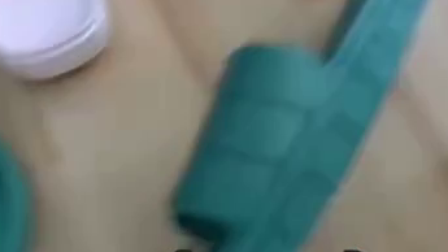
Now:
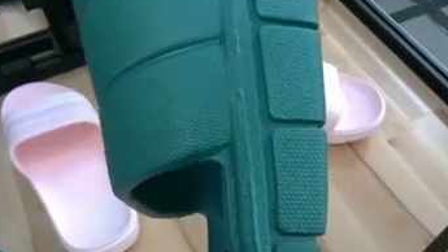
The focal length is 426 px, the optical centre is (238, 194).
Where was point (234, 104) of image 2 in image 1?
moved
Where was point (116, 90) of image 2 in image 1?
moved
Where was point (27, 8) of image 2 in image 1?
out of view
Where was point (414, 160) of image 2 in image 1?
out of view
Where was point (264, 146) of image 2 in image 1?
moved
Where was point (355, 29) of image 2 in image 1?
out of view
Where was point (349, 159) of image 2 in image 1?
out of view
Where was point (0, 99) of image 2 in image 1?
out of view
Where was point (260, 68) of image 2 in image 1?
moved
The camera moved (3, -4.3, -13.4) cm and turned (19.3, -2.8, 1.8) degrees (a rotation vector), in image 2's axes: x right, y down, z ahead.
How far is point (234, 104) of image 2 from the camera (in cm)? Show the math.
In image 1: it moved, so can't triangulate
Depth by eye ≈ 9.0 cm
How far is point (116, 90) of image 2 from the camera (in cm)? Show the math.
In image 1: it moved, so can't triangulate
Depth by eye ≈ 10.0 cm
